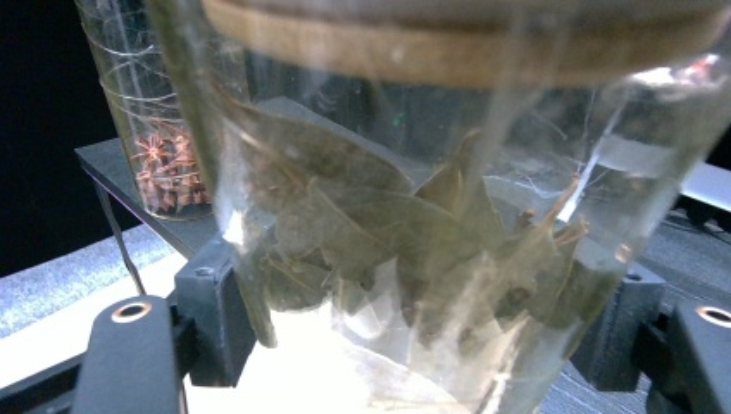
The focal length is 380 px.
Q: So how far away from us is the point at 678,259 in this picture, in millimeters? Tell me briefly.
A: Roughly 1413 mm.
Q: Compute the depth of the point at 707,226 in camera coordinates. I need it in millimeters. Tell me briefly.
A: I'd estimate 1550 mm.
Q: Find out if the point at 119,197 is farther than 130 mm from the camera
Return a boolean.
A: True
